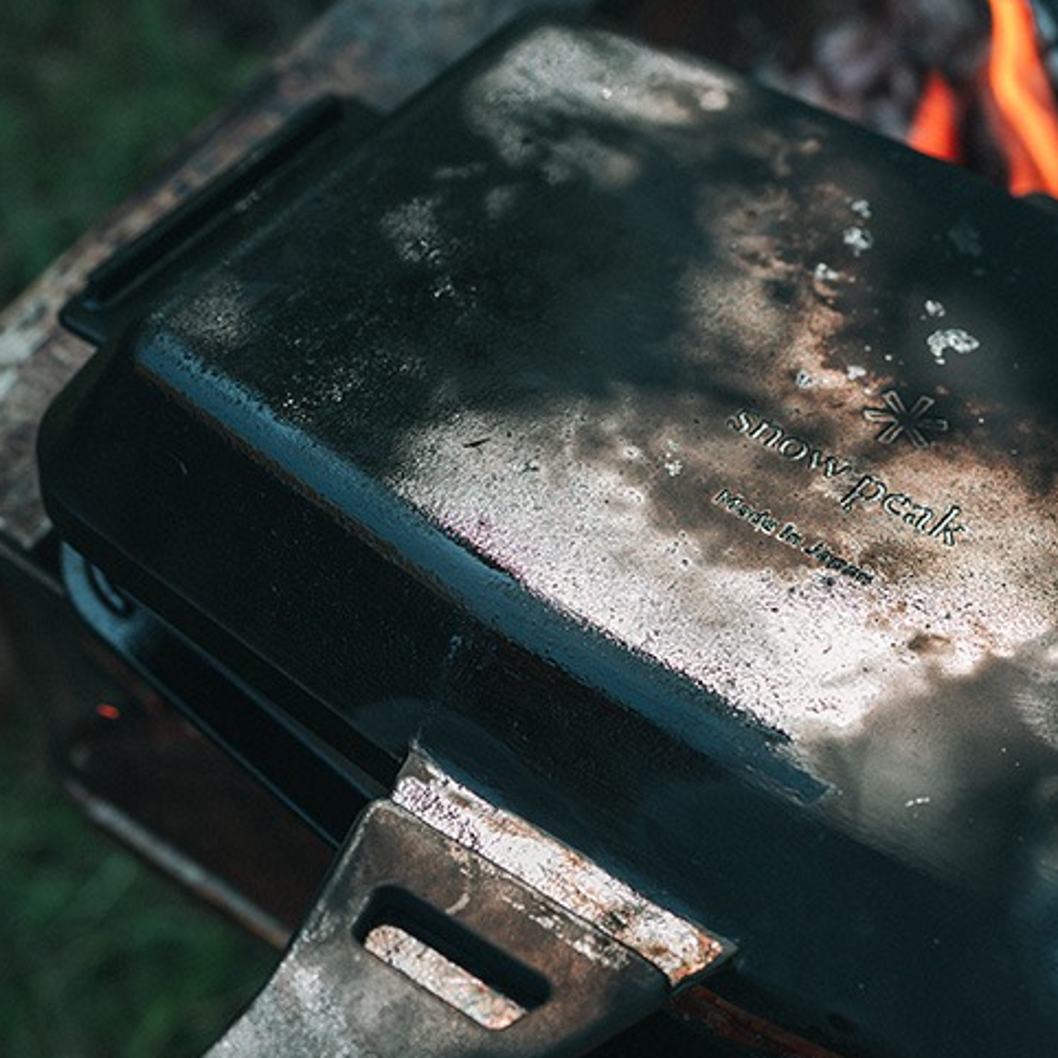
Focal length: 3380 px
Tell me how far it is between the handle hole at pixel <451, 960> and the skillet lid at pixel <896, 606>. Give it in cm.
8.1 centimetres
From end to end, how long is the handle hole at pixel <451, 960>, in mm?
27 millimetres
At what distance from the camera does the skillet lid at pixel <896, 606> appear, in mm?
491 millimetres
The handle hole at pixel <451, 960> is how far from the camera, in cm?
47.6 centimetres
